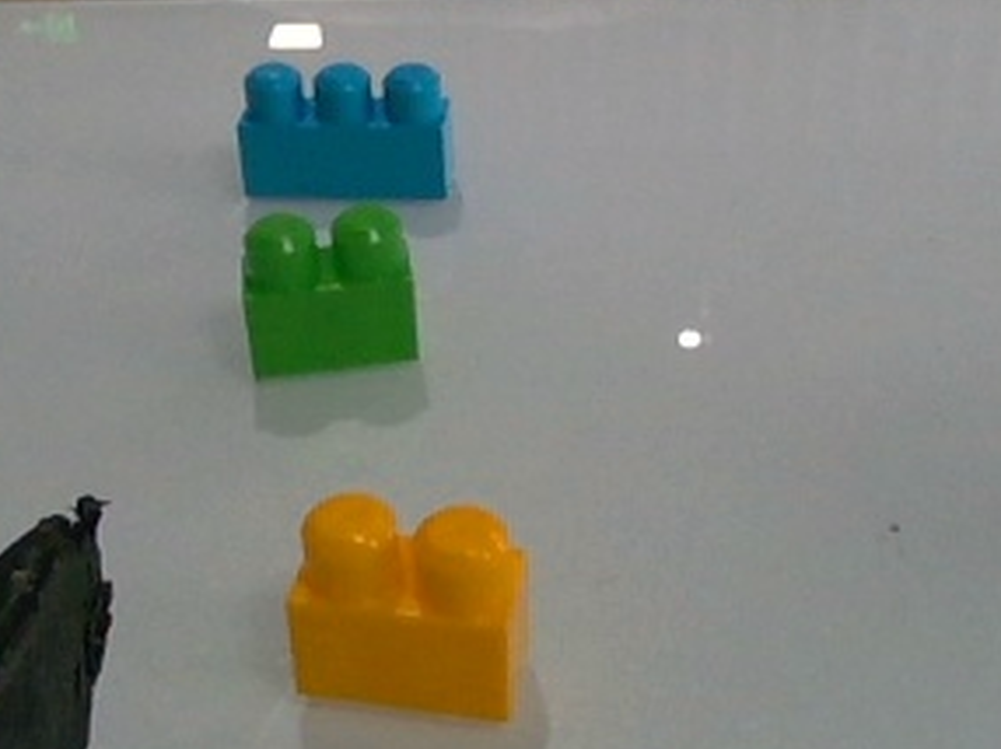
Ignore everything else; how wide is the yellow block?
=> 6.6cm, roughly.
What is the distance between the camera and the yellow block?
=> Depth: 38.2cm.
